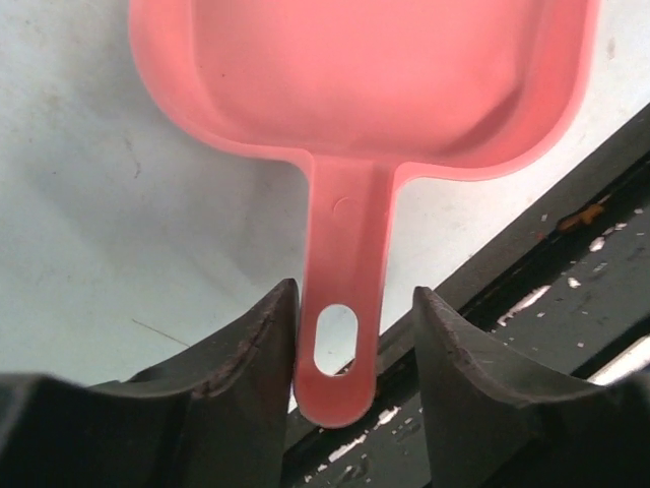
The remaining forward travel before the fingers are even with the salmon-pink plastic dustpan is 6 cm.
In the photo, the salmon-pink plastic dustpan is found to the right of the gripper.
